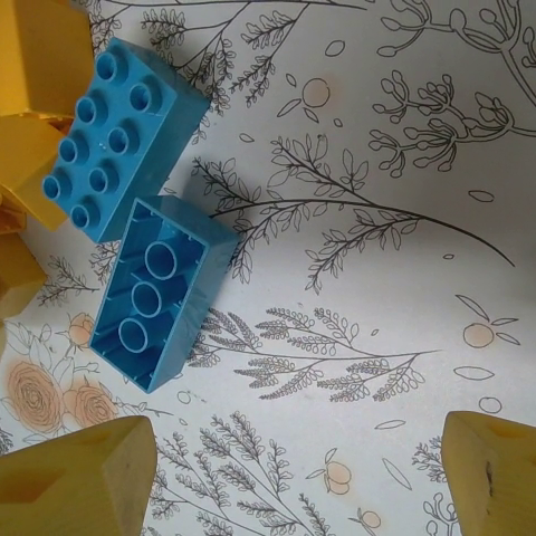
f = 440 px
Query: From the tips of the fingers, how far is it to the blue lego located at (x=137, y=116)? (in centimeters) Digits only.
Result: 10.9
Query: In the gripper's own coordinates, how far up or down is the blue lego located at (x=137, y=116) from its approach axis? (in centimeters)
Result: up 5.7
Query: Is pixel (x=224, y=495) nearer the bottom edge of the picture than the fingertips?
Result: yes
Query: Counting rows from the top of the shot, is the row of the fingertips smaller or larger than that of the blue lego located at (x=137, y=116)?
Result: larger
